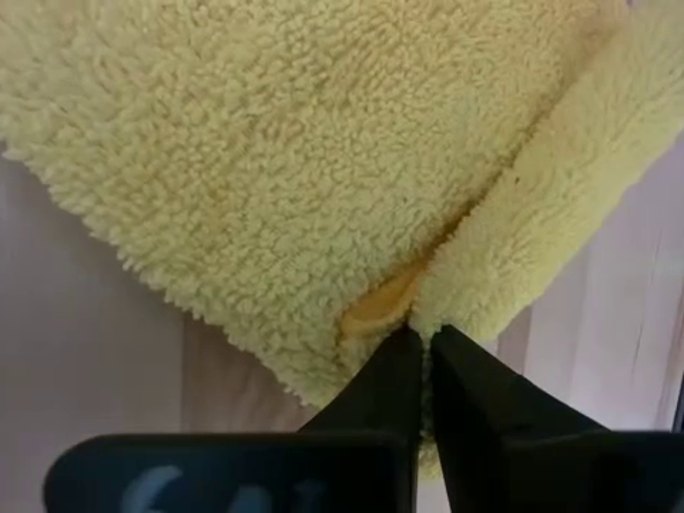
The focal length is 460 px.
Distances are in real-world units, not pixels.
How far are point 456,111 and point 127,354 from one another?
0.086 m

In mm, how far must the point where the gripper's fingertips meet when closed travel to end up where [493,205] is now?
38

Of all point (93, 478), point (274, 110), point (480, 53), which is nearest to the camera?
point (93, 478)

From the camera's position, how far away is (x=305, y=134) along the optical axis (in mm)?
90

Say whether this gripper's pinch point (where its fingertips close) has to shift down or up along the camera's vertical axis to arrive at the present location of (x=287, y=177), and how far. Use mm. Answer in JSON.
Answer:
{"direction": "up", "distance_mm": 35}

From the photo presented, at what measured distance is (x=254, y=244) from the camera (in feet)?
0.291

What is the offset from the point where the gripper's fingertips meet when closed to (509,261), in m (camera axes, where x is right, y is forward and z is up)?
(0.022, 0.001, 0.019)

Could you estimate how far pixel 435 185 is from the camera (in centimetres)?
10.8

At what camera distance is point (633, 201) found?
0.531ft

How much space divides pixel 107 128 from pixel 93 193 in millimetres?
10

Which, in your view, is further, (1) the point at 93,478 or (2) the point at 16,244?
(2) the point at 16,244

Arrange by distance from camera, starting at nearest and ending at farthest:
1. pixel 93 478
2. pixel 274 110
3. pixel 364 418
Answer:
pixel 93 478, pixel 364 418, pixel 274 110

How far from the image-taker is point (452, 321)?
10.4 centimetres

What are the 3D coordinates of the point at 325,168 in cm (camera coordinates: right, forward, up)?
(-0.3, 9.4, 1.8)

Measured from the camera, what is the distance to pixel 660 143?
0.407ft

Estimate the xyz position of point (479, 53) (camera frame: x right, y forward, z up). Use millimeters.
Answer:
(33, 109, 49)

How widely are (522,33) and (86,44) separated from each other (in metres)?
0.098

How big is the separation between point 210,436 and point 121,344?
0.054 metres

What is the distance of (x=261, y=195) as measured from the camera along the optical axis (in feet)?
0.290

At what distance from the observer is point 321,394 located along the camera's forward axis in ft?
0.329

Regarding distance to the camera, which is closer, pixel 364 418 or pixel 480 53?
pixel 364 418

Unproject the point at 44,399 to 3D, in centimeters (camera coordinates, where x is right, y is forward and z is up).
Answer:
(-4.8, 7.8, -2.3)

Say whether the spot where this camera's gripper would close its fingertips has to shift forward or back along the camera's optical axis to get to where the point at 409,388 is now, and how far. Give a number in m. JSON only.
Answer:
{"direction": "back", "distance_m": 0.038}

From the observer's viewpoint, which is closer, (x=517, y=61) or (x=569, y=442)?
(x=569, y=442)

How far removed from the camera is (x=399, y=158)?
0.102 metres

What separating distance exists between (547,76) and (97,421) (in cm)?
12.9

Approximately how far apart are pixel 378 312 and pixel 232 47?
0.192 ft
